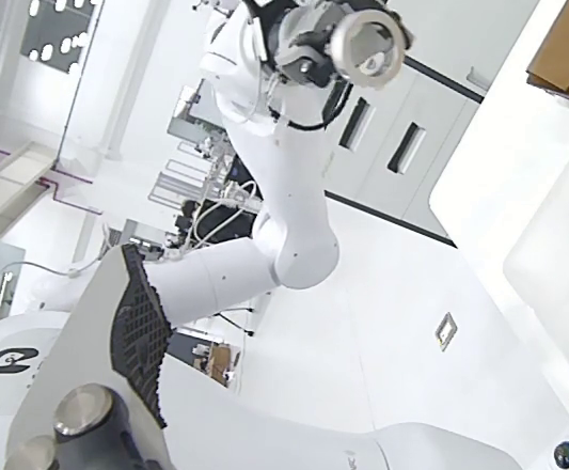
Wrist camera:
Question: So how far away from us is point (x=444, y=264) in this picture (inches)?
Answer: 91.1

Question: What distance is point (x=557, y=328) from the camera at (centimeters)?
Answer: 51.7

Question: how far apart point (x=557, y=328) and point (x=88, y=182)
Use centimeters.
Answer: 667.3

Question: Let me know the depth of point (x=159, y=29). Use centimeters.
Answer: 583.1

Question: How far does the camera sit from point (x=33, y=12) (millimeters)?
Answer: 6047

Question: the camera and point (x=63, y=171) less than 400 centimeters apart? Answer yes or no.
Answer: no

